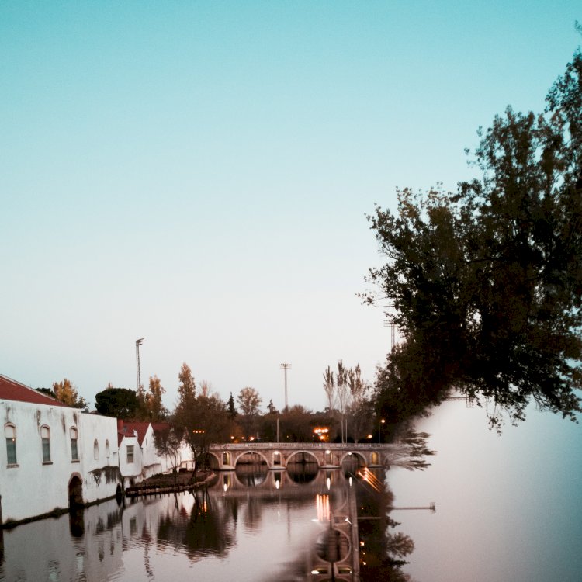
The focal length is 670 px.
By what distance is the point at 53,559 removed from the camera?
2558 centimetres

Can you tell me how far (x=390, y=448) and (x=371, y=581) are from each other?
151 ft

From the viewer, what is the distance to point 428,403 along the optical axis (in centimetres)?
2594

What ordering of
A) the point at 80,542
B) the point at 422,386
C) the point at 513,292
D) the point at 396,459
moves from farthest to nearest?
the point at 396,459 > the point at 80,542 > the point at 422,386 > the point at 513,292

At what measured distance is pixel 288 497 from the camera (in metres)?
53.4

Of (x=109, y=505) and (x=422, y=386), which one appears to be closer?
(x=422, y=386)

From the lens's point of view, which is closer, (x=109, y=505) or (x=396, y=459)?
(x=109, y=505)

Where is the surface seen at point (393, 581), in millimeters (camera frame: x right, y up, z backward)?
(3486, -9929, -23031)

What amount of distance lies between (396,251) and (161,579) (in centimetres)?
1343

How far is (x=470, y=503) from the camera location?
49500mm

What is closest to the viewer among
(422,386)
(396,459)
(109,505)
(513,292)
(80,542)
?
(513,292)

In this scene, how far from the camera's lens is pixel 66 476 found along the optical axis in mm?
40281

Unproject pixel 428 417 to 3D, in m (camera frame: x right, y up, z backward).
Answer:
(7.66, -7.06, -37.50)

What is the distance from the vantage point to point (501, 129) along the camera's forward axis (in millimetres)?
16953

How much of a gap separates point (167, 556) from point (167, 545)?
2.93 meters

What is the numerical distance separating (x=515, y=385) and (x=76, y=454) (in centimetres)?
3087

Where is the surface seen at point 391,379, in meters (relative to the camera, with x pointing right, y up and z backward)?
(4.13, -3.62, -27.69)

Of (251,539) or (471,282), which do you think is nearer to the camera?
(471,282)

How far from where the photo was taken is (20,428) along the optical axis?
34.8 meters

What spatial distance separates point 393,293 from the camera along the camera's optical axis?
20969 mm

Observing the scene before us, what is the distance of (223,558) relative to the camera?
26.4 meters

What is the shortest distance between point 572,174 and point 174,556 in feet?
68.1

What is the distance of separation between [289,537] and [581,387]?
17.6m
